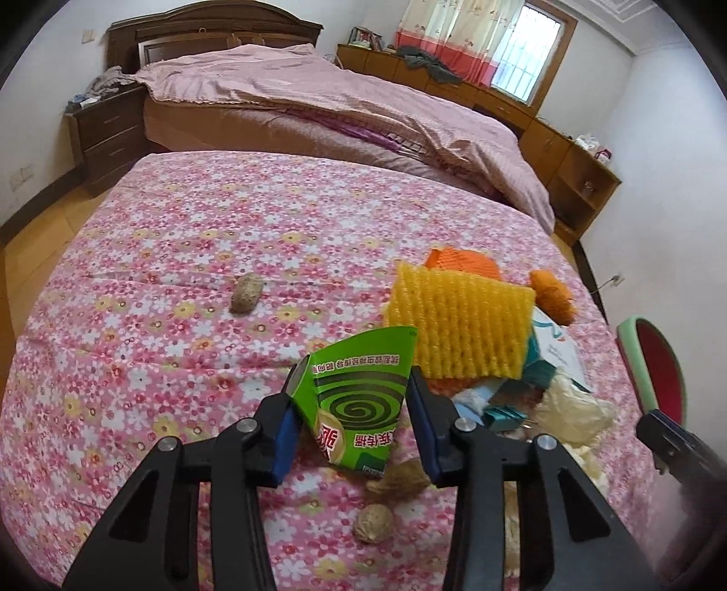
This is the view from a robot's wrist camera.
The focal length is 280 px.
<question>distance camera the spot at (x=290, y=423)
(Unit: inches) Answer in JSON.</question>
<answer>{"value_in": 3.4}</answer>
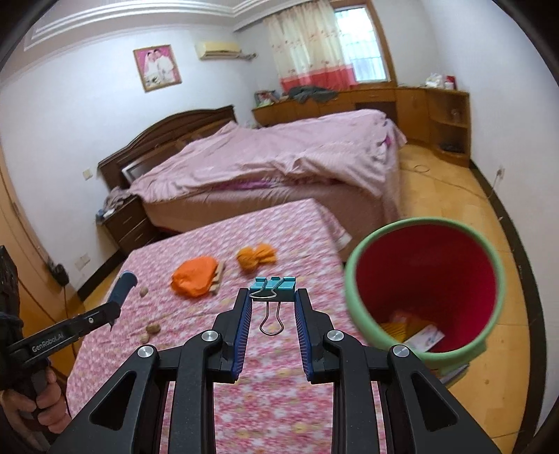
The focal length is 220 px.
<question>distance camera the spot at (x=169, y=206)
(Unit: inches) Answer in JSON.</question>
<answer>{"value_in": 55.4}</answer>
